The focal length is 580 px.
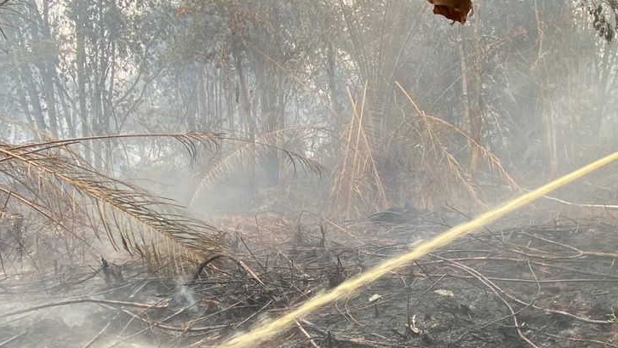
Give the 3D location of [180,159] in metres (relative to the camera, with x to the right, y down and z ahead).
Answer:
(-3.05, -0.30, 15.42)

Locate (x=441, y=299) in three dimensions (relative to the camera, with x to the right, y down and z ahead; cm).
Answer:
(97, 91, 401)

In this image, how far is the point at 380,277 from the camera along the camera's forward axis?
15.1 feet

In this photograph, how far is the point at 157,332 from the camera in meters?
3.92

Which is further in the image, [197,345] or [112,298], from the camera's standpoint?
[112,298]

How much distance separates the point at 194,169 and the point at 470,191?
5.72 meters

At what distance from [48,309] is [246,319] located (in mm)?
1464

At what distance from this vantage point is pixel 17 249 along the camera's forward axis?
5427 millimetres

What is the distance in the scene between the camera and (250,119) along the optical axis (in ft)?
34.5

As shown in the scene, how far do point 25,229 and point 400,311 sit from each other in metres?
3.55

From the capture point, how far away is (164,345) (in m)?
3.74

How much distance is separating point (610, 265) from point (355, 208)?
443 centimetres

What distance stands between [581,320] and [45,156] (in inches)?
137

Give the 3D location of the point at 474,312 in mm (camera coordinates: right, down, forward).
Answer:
(1135, 947, 3735)

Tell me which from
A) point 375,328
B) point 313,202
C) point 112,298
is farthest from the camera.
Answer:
point 313,202

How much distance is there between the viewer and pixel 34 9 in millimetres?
14356

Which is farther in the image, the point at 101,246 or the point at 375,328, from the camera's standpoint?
the point at 101,246

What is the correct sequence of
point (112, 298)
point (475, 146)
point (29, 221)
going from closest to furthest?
point (112, 298) < point (29, 221) < point (475, 146)

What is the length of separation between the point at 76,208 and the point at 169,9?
373 inches

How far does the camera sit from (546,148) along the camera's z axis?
1159 centimetres

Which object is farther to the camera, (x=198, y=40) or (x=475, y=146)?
(x=198, y=40)

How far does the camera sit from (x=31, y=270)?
5635mm

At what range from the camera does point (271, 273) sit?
15.4 feet
